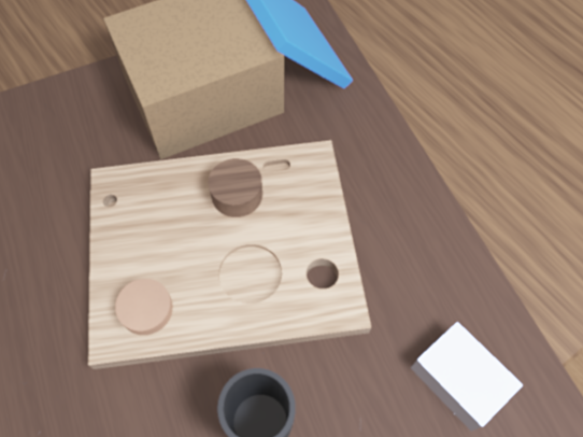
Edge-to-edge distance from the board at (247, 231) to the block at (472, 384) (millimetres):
30
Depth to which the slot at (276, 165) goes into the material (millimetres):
5
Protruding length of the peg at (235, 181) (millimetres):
17
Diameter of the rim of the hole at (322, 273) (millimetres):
20
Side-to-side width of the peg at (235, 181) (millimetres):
33
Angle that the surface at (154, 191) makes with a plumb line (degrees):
90
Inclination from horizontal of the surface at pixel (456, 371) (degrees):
0
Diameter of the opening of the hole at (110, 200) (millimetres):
9
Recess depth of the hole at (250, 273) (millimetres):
4
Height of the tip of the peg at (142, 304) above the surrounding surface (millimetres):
9
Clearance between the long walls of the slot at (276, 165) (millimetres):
8
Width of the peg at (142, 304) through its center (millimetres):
31
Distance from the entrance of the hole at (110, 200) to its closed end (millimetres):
10
